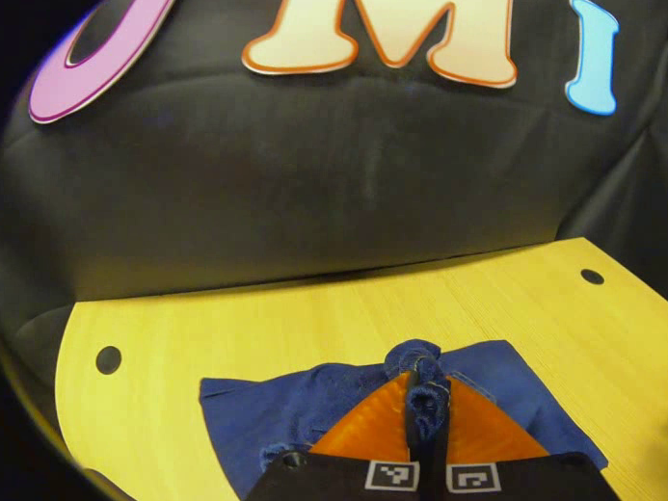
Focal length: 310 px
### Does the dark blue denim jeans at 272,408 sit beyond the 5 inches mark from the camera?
Yes

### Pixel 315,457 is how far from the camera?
Approx. 2.8 inches

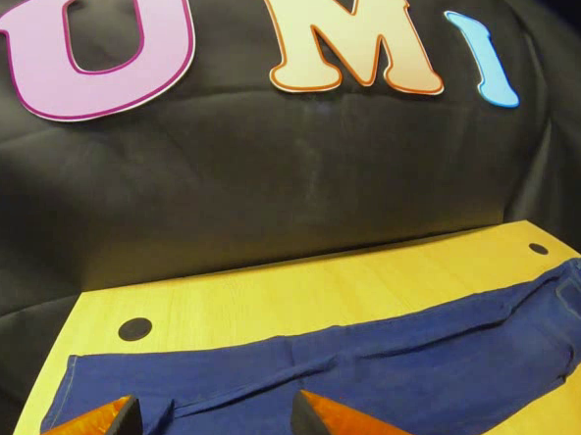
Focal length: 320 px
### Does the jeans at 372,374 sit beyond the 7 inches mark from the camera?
Yes

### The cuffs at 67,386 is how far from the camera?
Approx. 10.3 inches

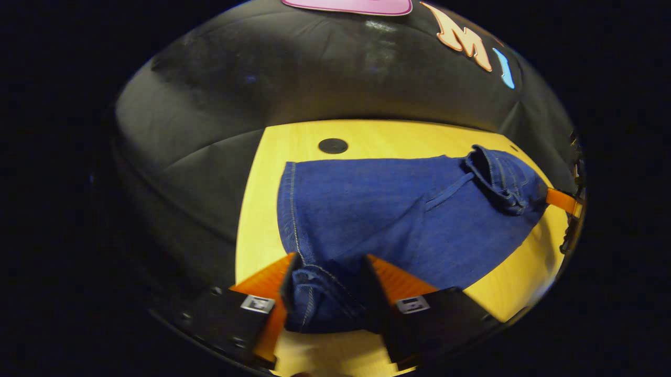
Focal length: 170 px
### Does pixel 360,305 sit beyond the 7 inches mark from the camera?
No

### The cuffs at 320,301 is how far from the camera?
Approx. 4.2 inches

